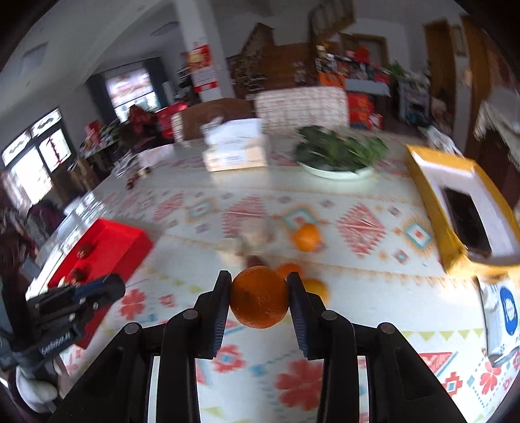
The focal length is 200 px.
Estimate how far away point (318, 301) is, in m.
0.090
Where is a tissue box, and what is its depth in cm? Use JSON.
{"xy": [239, 155], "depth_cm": 42.1}
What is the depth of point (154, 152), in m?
0.821
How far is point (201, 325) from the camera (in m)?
0.075
